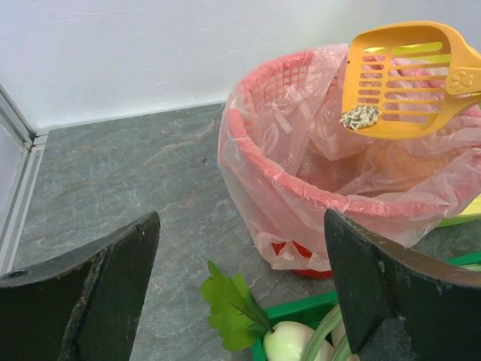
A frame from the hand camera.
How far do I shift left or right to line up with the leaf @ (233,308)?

left: 0.9 centimeters

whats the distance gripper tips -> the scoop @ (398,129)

roughly 21.5 centimeters

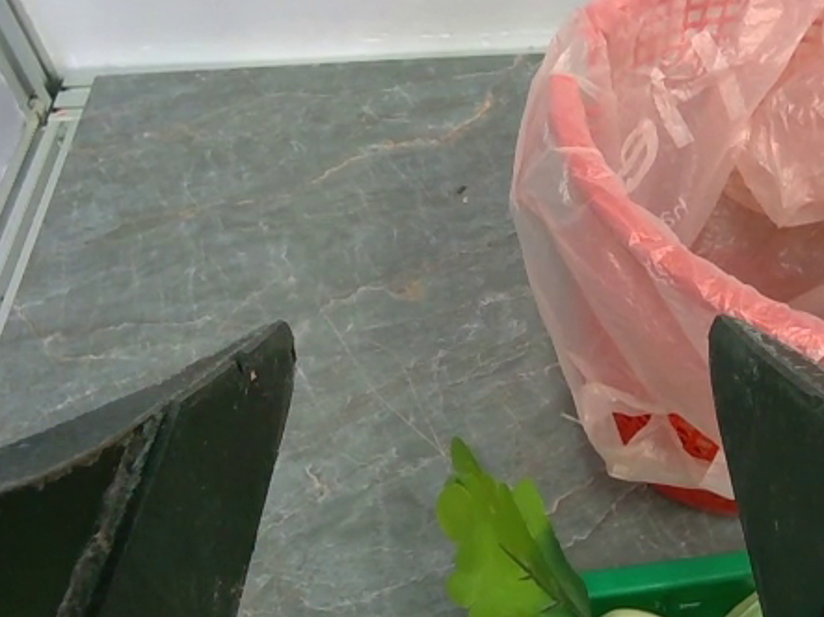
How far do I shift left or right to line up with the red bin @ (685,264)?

right: 5.8 centimeters

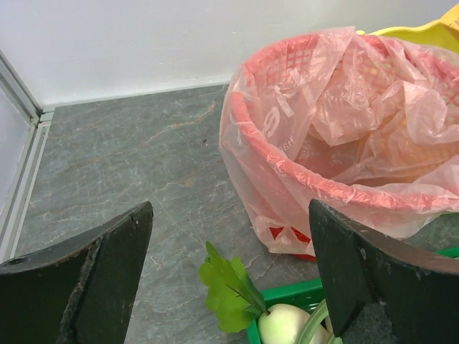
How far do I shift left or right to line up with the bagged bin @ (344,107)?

right: 13.9 centimeters

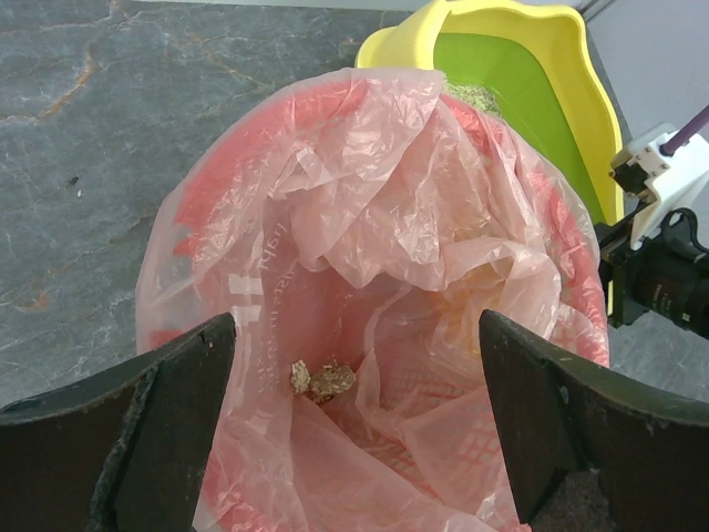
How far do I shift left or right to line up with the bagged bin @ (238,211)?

left: 5.0 centimeters

